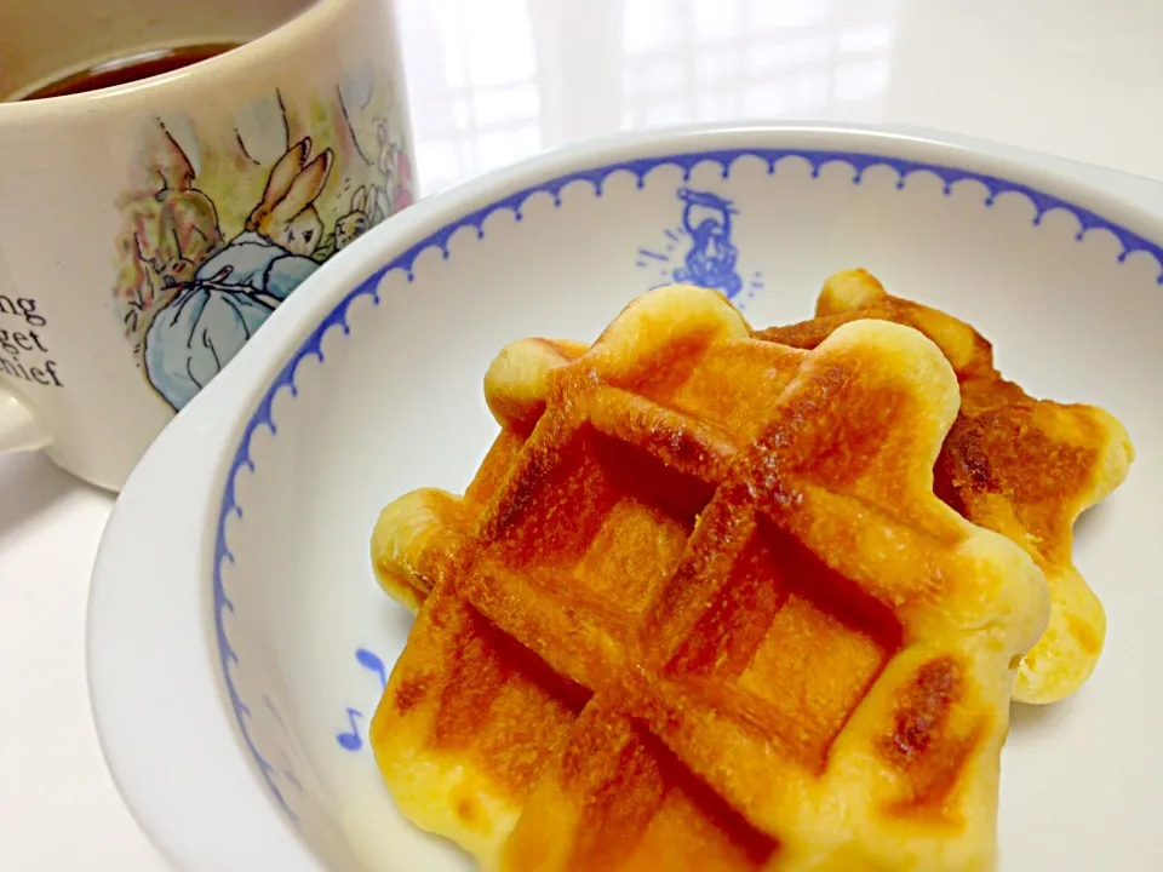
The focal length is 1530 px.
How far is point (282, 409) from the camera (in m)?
0.241
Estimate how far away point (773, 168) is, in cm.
28.1
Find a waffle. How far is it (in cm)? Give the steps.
Pixel: (1006, 470)
Edges: (860, 270), (1104, 637)
Apparent size = sqrt((1104 - 860)^2 + (637 - 270)^2) = 441 px
True size: about 6.8 cm
Depth = focal length * true size / apparent size = 1530 * 6.8 / 441 = 23.6 cm
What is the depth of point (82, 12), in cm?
28.3
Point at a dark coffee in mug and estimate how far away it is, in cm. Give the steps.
Pixel: (130, 69)
Edges: (21, 98), (239, 42)
Apparent size = sqrt((239 - 21)^2 + (98 - 42)^2) = 225 px
True size: about 4.2 cm
Depth = focal length * true size / apparent size = 1530 * 4.2 / 225 = 28.6 cm
